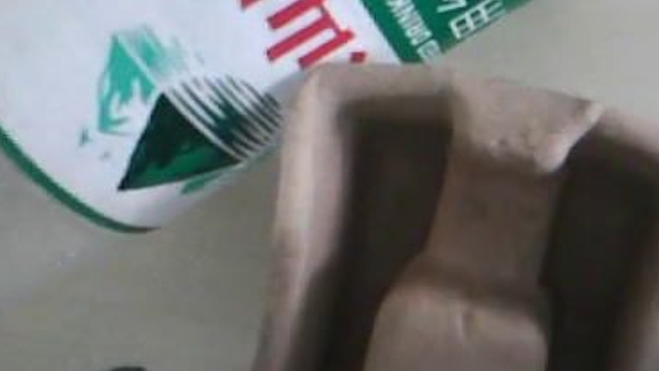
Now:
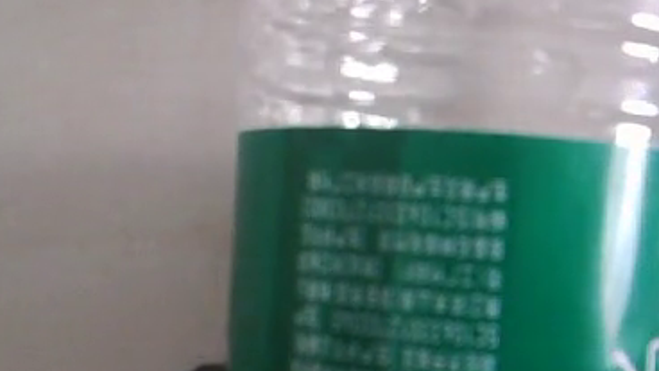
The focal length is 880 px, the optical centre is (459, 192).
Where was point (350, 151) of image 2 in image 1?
out of view
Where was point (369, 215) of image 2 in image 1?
out of view
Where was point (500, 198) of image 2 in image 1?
out of view
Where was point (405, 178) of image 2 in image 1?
out of view
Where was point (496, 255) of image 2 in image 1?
out of view
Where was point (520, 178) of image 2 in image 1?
out of view
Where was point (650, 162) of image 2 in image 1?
out of view
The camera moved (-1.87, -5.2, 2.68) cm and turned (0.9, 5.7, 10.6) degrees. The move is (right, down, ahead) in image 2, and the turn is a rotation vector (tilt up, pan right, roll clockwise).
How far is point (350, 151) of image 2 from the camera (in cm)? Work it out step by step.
In image 1: out of view, so can't triangulate
Estimated depth ≈ 8.4 cm
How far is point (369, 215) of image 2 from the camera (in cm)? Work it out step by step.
In image 1: out of view, so can't triangulate
Estimated depth ≈ 8.3 cm
